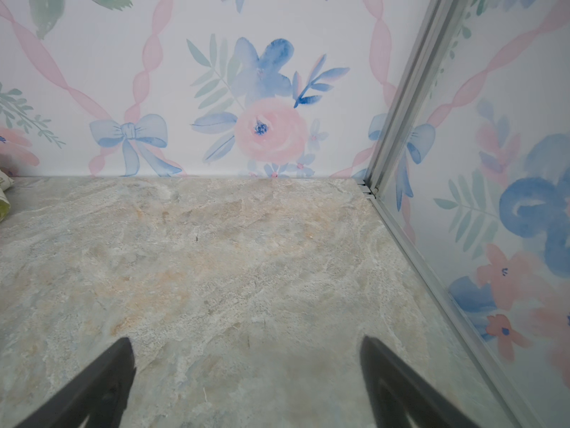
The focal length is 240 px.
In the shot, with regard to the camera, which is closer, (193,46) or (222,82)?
(193,46)

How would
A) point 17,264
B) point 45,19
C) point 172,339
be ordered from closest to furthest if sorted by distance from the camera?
point 172,339 → point 17,264 → point 45,19

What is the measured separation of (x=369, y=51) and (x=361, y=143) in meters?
0.154

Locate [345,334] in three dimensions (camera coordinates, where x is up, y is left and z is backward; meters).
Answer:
(-0.126, -0.065, -0.281)

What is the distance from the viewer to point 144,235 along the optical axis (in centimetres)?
33.7

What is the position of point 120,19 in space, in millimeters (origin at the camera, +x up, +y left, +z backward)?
(273, 245, -324)

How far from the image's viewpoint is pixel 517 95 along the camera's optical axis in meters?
0.323

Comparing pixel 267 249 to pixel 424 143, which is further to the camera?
pixel 424 143

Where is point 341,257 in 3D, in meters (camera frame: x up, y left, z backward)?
(-0.059, -0.078, -0.364)

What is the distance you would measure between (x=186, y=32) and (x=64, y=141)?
30.5cm

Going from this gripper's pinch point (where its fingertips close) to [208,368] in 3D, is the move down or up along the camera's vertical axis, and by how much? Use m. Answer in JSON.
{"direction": "down", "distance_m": 0.094}

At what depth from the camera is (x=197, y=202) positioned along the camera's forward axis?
40.7 centimetres

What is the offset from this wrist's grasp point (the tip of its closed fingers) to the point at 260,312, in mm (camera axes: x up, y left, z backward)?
(-59, 15, -189)

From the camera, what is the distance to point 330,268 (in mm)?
347

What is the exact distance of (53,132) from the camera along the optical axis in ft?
1.273

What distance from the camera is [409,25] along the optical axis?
41.1 cm

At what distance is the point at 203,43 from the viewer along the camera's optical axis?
1.199 ft

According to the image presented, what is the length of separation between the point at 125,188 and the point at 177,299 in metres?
0.255

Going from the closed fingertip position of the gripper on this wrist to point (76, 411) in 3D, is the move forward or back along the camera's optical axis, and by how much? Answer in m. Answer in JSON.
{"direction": "back", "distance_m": 0.037}

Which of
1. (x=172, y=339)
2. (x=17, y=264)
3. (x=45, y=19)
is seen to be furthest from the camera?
(x=45, y=19)

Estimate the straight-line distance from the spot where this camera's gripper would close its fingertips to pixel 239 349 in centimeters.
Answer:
18.0

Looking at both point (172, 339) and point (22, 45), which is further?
point (22, 45)

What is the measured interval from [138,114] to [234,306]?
36.6 cm

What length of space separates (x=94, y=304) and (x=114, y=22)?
37.9 centimetres

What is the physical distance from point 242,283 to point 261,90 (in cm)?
31.4

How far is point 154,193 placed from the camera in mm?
408

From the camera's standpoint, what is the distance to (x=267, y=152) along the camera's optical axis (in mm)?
496
